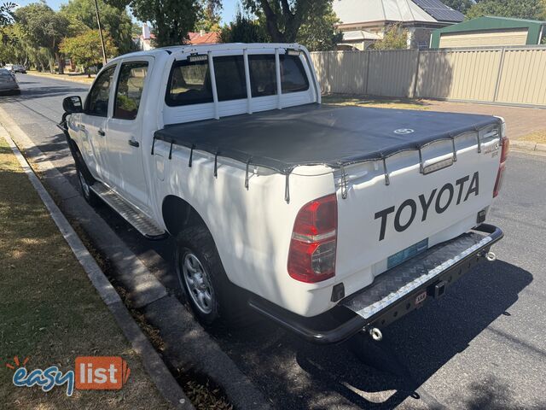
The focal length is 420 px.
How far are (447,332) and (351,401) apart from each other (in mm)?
1100

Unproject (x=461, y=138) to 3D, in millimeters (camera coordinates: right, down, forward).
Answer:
(1334, -469, 3008)

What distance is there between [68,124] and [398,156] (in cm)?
540

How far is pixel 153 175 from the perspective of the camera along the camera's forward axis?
3.70m

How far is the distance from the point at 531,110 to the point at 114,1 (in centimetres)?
1901

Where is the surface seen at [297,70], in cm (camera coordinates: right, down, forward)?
(29, -159, 500)

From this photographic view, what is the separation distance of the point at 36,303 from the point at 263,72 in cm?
314

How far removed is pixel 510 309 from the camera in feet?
11.9

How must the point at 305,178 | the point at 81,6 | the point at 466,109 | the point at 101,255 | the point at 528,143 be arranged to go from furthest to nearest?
the point at 81,6 > the point at 466,109 > the point at 528,143 > the point at 101,255 > the point at 305,178

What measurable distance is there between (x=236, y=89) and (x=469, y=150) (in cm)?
237

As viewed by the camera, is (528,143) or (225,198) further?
(528,143)

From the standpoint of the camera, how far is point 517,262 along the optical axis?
14.4 ft

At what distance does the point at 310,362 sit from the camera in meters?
3.12

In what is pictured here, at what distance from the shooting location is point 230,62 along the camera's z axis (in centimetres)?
429

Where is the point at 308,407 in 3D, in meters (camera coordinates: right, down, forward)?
(0.23, 1.29, 2.71)

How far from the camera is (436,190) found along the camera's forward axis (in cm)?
283

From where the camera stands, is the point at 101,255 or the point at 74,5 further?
the point at 74,5

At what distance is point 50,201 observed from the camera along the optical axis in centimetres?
622

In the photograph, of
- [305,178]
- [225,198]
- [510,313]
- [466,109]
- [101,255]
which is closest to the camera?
[305,178]

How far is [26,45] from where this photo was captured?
70938 mm

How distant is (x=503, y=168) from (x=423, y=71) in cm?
1535

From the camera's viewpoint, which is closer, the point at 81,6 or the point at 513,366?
the point at 513,366

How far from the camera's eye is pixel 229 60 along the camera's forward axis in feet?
14.0
